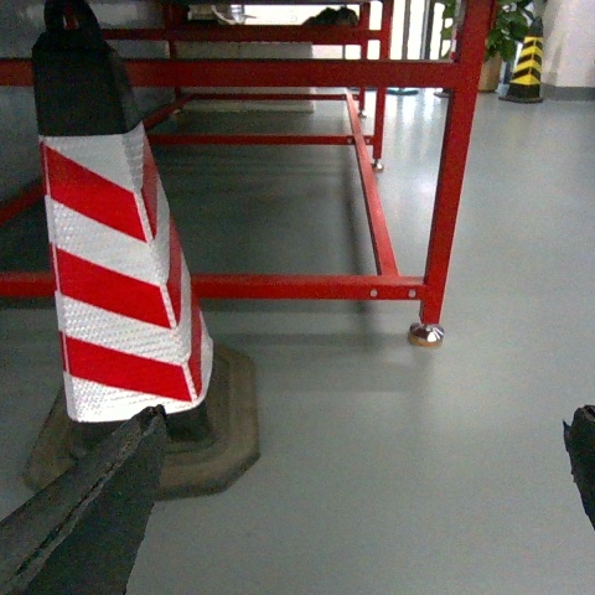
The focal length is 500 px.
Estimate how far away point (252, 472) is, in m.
0.795
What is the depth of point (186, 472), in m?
0.758
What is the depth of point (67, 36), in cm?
56.8
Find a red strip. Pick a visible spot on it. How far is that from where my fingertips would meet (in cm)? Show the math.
Where the fingertips would meet: at (363, 420), depth ≈ 10.1 cm
Red strip: at (76, 186), depth ≈ 61.6 cm
Forward = object depth - fingertip depth = 61.6 - 10.1 = 51.5 cm
Right of the fingertips ≈ -31.1 cm
Down from the fingertips ≈ -17.5 cm
Total distance = √(forward² + right² + down²) = √(51.5² + (-31.1)² + (-17.5)²) = 62.7 cm
